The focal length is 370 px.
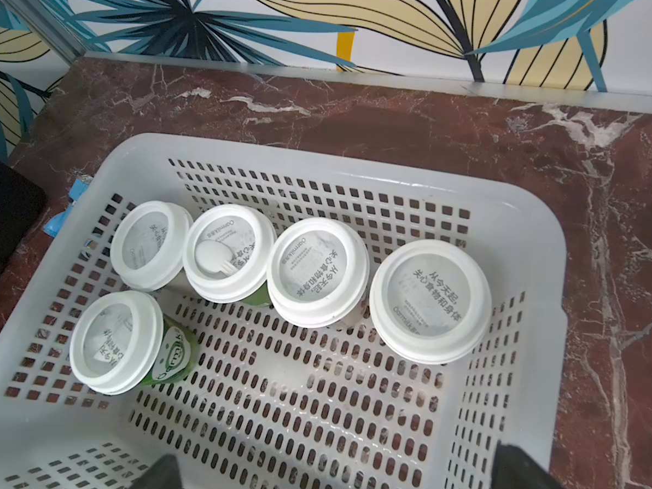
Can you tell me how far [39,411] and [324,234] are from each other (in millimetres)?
258

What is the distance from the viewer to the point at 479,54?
1.205ft

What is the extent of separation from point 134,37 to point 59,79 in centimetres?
19.4

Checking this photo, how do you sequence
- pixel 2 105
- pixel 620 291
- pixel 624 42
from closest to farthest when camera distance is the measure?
pixel 620 291 < pixel 624 42 < pixel 2 105

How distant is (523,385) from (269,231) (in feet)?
0.606

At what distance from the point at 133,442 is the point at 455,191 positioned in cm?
32.6

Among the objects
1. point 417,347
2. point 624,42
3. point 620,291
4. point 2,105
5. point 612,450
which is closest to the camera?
point 417,347

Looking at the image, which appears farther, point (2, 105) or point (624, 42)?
point (2, 105)

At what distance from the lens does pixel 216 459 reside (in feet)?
0.983

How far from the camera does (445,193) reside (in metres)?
0.219

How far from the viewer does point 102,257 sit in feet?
1.039

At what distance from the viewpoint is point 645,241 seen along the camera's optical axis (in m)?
0.270

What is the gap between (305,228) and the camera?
0.846 feet

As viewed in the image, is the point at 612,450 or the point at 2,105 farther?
the point at 2,105

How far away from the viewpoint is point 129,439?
0.323m

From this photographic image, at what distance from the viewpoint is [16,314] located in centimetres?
28.1

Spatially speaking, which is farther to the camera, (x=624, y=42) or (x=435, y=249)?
(x=624, y=42)

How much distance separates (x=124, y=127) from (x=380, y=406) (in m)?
0.470

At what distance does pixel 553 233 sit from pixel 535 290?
30 millimetres

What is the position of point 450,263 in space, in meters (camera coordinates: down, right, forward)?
(0.011, 0.075, 0.219)

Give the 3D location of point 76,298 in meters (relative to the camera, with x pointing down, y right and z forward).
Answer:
(0.041, -0.202, 0.304)

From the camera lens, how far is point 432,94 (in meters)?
0.378

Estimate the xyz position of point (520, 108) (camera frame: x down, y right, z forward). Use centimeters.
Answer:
(-11.8, 18.3, 34.3)
